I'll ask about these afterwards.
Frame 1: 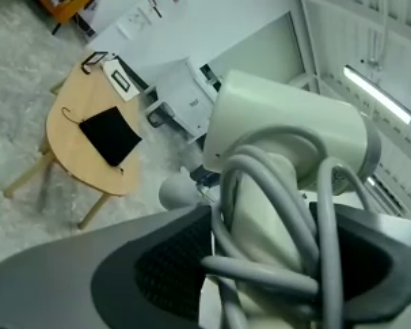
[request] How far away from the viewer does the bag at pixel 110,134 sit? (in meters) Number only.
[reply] 0.99
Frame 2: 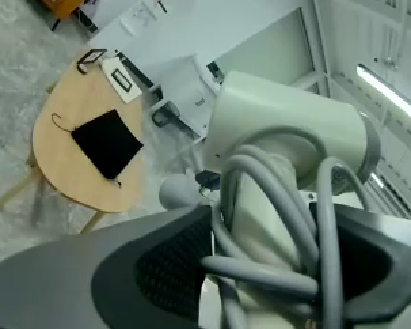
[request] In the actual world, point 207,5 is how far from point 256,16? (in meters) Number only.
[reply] 0.71
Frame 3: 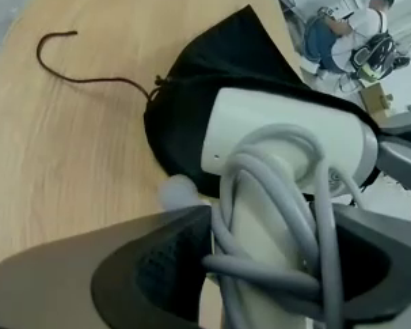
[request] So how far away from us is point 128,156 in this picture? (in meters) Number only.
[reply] 0.17
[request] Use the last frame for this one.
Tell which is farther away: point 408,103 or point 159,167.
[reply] point 408,103
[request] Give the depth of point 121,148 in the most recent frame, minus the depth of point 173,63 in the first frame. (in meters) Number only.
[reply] -2.40
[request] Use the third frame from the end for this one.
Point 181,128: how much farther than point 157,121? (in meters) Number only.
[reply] 0.83
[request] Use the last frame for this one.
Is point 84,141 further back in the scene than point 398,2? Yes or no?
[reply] No.
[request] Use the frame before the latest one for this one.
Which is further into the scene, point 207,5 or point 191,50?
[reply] point 191,50
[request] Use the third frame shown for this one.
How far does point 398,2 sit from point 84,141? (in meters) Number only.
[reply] 3.80
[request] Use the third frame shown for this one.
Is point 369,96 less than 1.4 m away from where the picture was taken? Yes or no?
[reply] No.
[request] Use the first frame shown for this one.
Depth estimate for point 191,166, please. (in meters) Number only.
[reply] 2.89
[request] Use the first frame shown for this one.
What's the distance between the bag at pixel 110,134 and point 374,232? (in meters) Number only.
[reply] 1.08
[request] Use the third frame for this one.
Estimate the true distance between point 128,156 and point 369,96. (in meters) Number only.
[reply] 4.49
